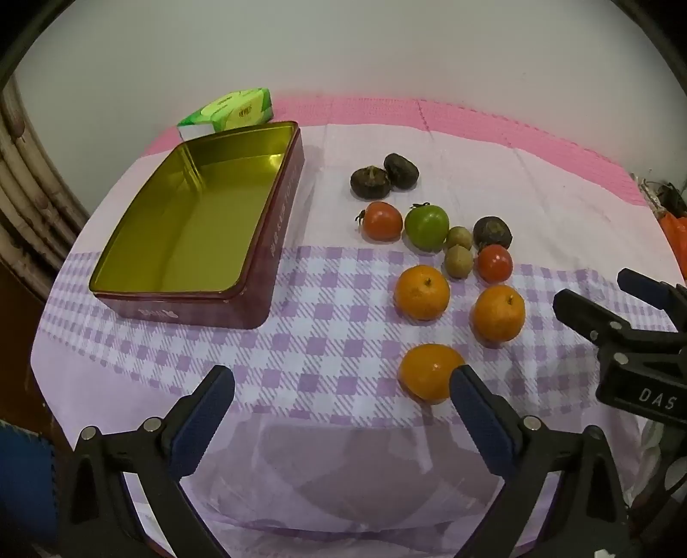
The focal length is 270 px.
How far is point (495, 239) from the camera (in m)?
0.198
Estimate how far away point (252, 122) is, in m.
0.341
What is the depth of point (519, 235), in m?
0.224
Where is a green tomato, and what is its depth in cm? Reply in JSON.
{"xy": [425, 221], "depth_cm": 19.7}
